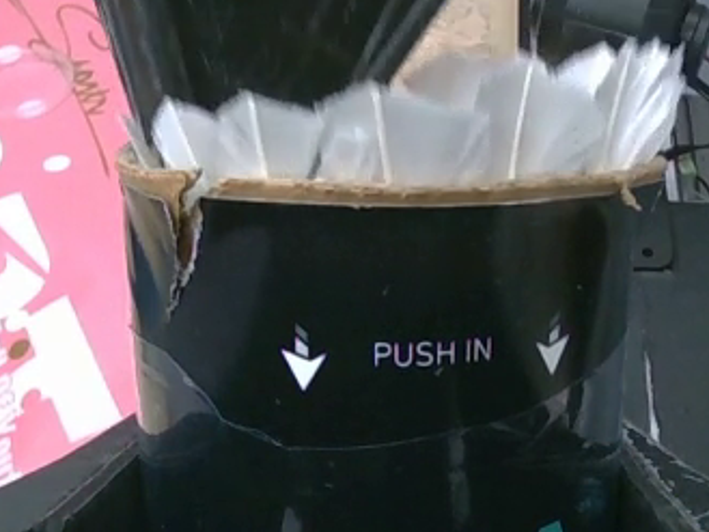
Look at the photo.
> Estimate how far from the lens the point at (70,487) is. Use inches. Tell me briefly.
Maybe 3.9 inches.
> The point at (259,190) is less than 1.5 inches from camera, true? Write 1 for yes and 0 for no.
0
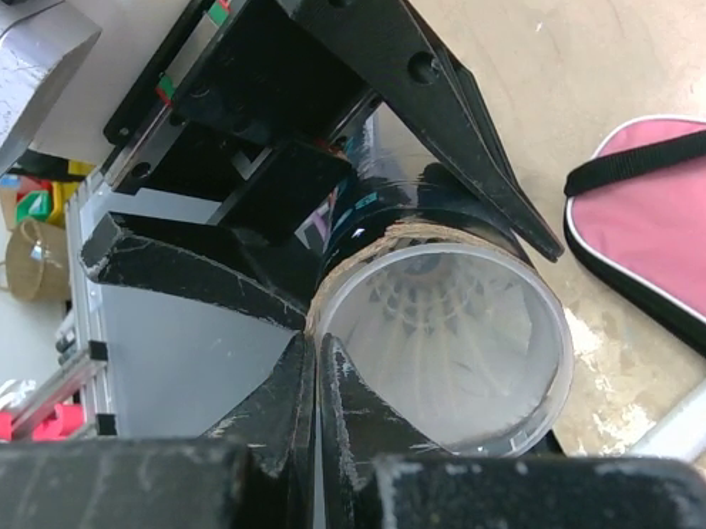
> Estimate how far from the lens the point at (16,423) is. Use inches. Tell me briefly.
Maybe 32.8 inches.
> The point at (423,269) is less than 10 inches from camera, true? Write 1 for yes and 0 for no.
1
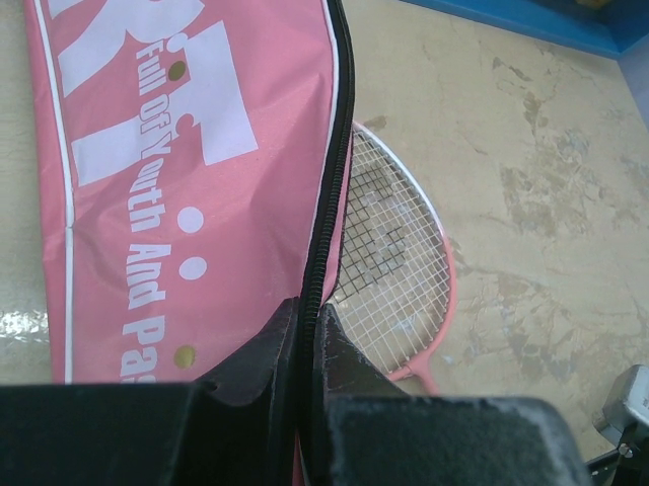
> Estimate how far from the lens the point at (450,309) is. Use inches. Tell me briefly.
Maybe 13.2 inches.
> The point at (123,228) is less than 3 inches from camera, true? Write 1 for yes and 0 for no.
0
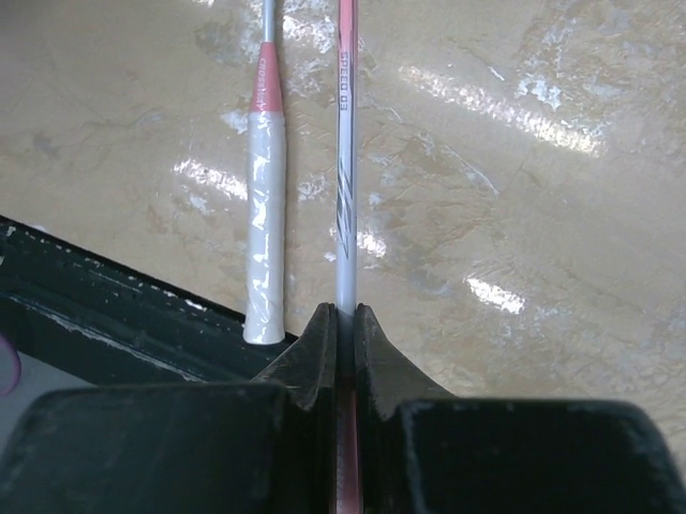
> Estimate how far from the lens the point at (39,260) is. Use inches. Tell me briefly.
Maybe 13.7 inches.
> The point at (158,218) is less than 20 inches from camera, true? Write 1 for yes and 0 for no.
1
